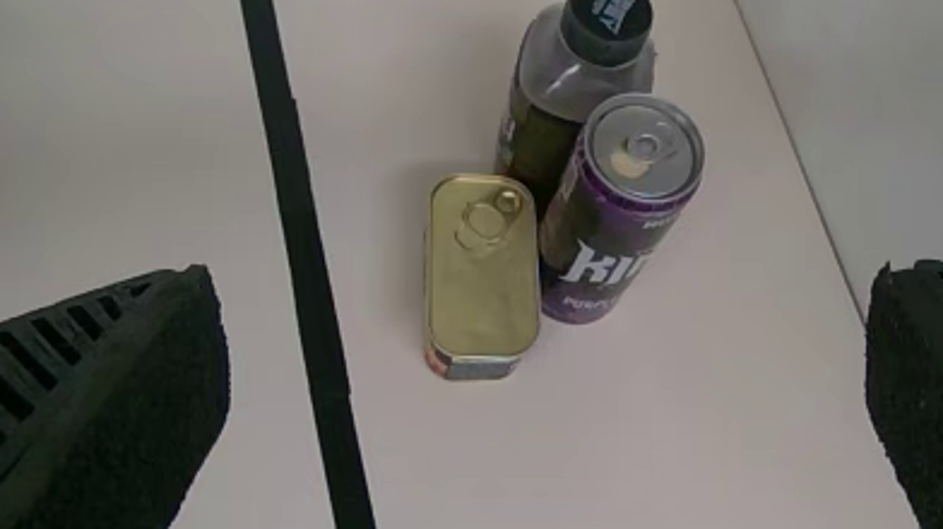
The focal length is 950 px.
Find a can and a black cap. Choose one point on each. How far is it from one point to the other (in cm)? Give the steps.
Can: pixel (638, 164), depth ≈ 40.8 cm
Black cap: pixel (605, 20), depth ≈ 41.7 cm
Offset across the image ≈ 6.6 cm
Depth offset = 41.7 − 40.8 = 0.9 cm
Distance = √(offset across the image² + depth offset²) = √(6.6² + 0.9²) = 6.7 cm
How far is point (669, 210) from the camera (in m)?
0.410
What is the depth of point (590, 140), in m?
0.406
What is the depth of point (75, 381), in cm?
8.8
